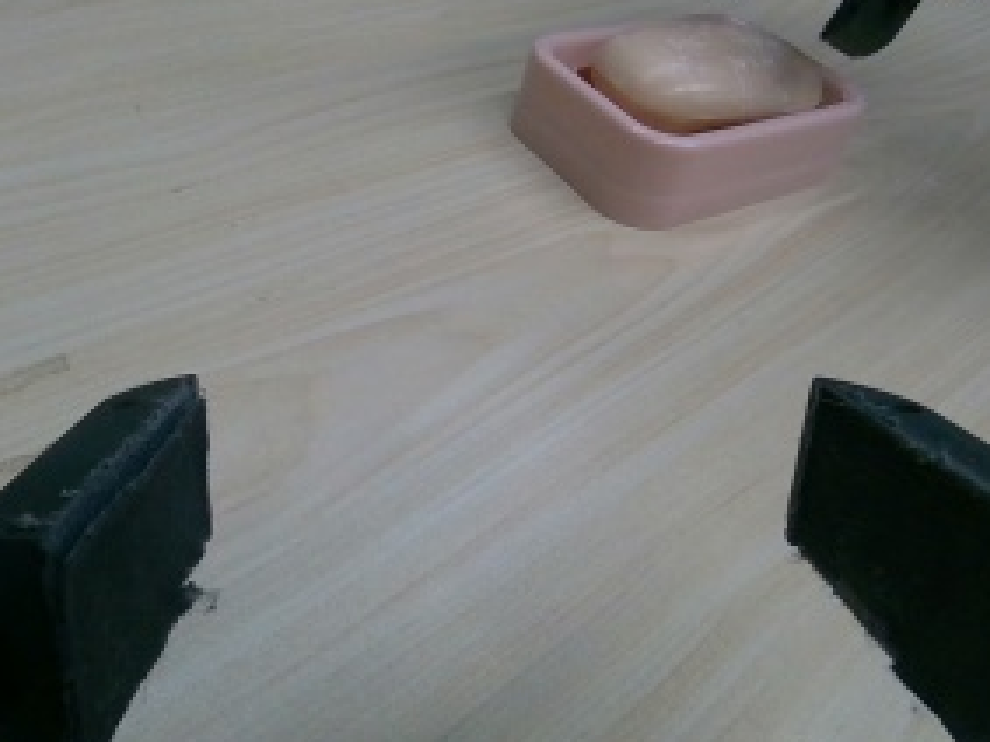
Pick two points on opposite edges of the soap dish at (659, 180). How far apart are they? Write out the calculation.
Real span ≈ 12.9 cm
Opposite edges: (519, 102), (830, 169)
Span in the image = √((830 − 519)² + (169 − 102)²) = 318 px
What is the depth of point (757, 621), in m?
0.177
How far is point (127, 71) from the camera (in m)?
0.293
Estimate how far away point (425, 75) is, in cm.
32.4
